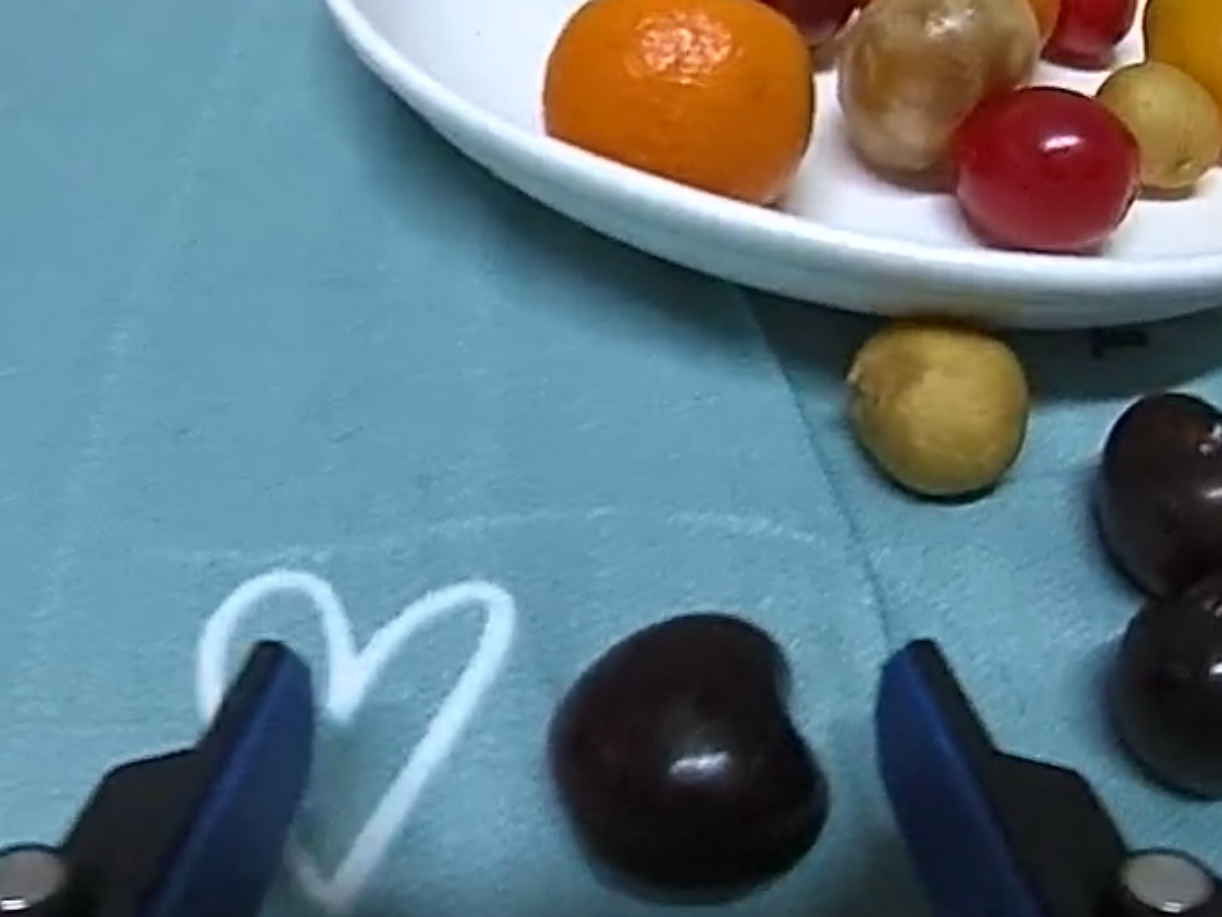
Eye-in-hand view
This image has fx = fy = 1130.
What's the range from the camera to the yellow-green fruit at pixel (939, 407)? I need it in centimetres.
15.5 centimetres

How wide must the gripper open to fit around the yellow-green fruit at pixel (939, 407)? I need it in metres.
0.027 metres

